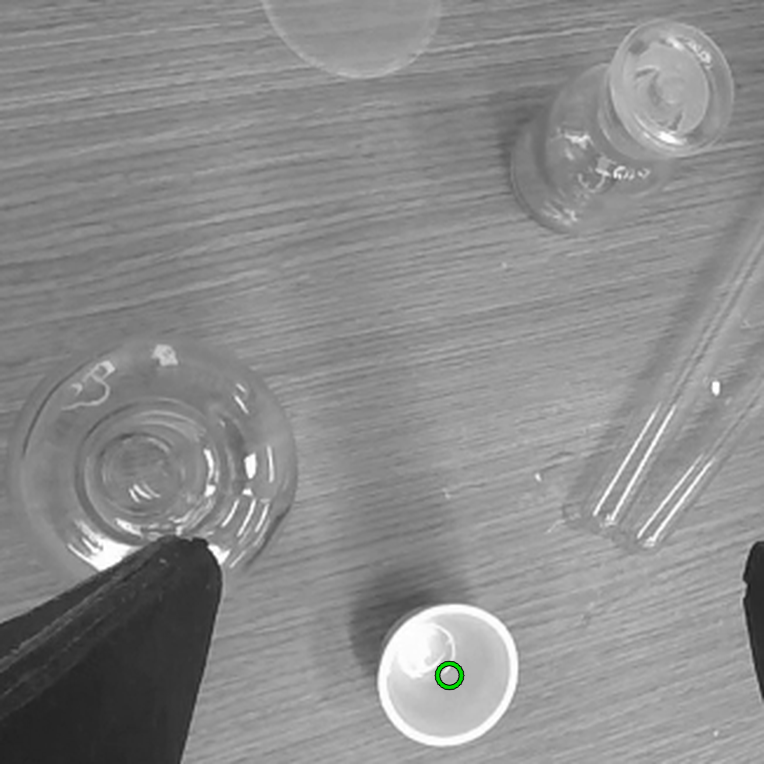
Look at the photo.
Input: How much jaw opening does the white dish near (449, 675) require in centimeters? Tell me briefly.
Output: Something like 4.5 cm.
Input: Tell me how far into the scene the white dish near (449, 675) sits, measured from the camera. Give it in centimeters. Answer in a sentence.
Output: I'd estimate 30.5 cm.
